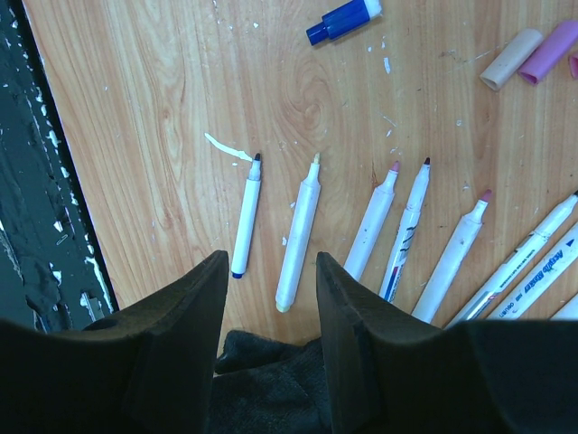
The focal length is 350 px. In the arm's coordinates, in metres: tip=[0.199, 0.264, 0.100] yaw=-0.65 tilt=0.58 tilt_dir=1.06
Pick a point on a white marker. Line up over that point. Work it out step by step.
White marker: pixel (310, 189)
Where the gripper would land: (288, 205)
Gap right in the image ≈ 0.015 m
Gap up in the image ≈ 0.013 m
Image right, in the arm's axes = (cos(yaw), sin(yaw)) = (cos(-0.65), sin(-0.65)) = (0.796, -0.605)
Image up, in the arm's axes = (-sin(yaw), cos(yaw)) = (0.605, 0.796)
Move = gap right * image right + gap up * image up = 0.015 * (0.796, -0.605) + 0.013 * (0.605, 0.796) = (0.020, 0.001) m
Goal = tip + move = (0.199, 0.264) + (0.020, 0.001) = (0.219, 0.265) m
Length of the move = sqrt(0.020^2 + 0.001^2) = 0.02002 m
Lined up to begin with (within 0.02 m)? 0.02002 >= 0.02, so no
